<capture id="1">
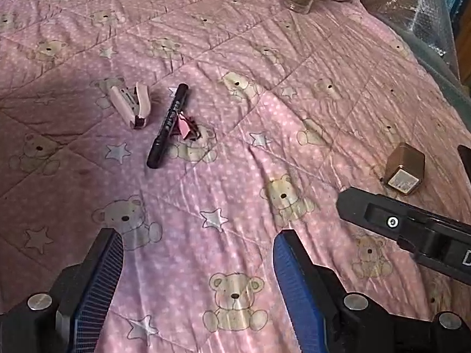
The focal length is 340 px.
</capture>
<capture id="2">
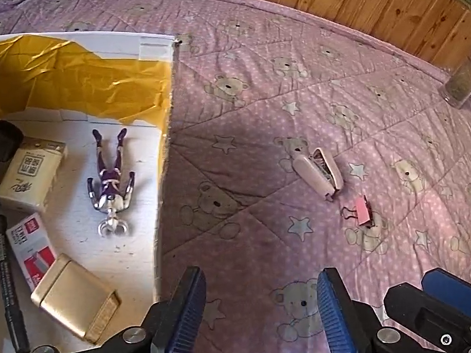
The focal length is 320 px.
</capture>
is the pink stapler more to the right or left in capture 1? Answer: left
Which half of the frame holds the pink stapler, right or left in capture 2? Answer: right
